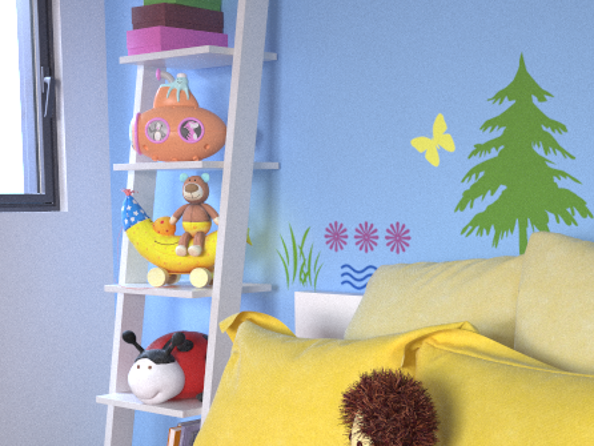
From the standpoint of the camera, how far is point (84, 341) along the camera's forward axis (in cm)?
343

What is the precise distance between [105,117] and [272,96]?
0.67 metres

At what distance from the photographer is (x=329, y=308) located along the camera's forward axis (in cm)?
280

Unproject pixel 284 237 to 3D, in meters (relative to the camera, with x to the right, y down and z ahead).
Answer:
(-0.03, 0.04, 3.01)

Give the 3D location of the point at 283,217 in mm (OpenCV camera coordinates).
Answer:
(-35, -12, 3014)

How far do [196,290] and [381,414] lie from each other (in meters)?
1.16

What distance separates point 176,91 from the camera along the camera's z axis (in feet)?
9.77

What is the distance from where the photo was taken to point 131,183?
311cm

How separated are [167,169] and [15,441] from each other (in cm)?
91

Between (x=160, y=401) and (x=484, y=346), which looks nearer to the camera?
(x=484, y=346)

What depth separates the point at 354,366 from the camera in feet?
6.64

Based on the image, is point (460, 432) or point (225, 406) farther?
point (225, 406)

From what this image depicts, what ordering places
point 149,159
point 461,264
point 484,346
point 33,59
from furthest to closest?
point 33,59 → point 149,159 → point 461,264 → point 484,346

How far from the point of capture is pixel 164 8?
298 centimetres

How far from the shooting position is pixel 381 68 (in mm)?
2779

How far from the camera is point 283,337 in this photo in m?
2.26

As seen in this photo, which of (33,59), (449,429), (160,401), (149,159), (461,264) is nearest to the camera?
(449,429)

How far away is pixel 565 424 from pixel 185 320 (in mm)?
1756

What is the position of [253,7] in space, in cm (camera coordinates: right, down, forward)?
(-10, -51, 290)

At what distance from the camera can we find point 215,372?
282cm

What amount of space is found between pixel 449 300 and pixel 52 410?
4.96 ft

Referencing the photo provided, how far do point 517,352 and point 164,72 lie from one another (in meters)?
1.39

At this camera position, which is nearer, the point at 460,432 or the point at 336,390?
the point at 460,432
